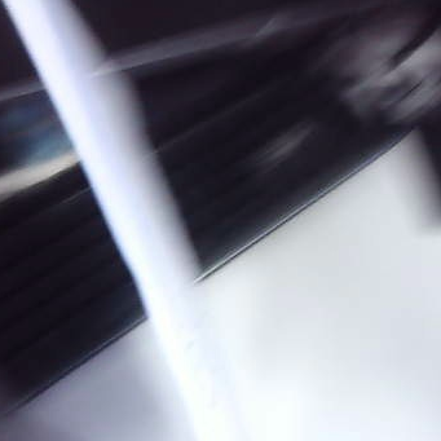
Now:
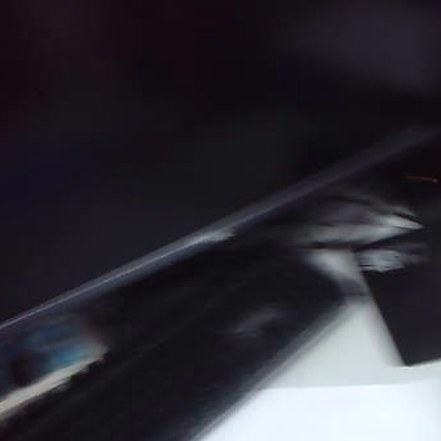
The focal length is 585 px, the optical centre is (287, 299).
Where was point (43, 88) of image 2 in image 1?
out of view
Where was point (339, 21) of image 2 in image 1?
out of view
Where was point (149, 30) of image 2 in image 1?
out of view
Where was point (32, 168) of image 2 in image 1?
out of view
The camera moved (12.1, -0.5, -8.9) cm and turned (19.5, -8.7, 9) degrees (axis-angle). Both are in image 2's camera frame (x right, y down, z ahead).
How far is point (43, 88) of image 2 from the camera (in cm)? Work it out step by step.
Match in image 1: out of view, so can't triangulate
Depth by eye ≈ 40.6 cm
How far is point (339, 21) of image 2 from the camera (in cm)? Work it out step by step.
Match in image 1: out of view, so can't triangulate
Depth by eye ≈ 51.6 cm
